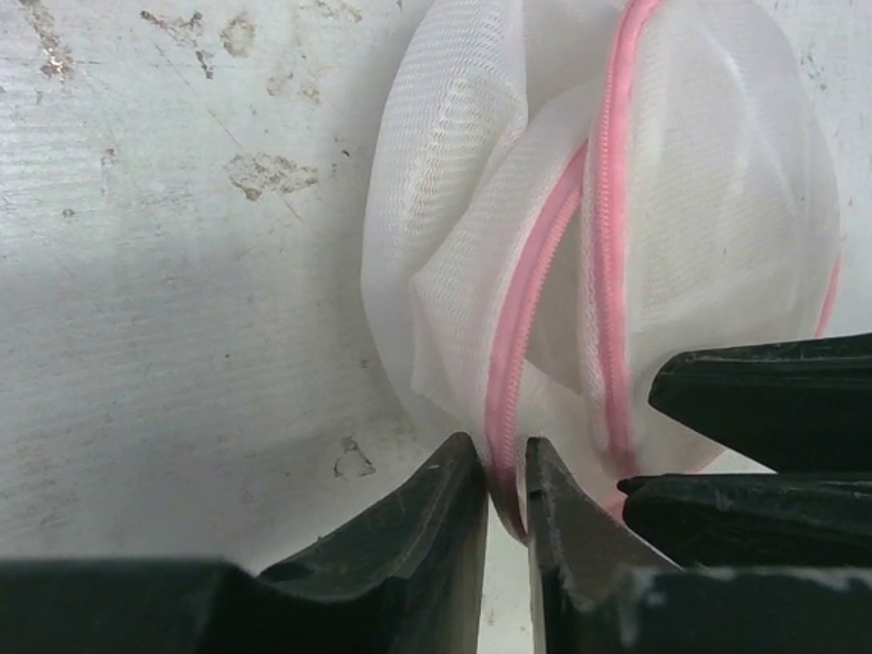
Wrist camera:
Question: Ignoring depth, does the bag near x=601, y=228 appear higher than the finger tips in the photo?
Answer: yes

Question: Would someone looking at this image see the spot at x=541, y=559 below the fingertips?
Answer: yes

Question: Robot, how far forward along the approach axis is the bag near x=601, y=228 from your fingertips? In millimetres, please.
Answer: approximately 21 millimetres

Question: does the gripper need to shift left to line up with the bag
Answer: no

